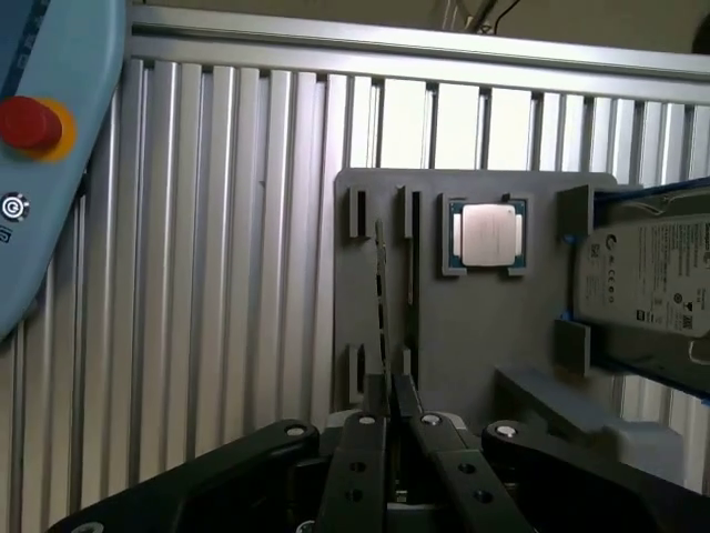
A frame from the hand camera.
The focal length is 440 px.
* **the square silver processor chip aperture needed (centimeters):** 4
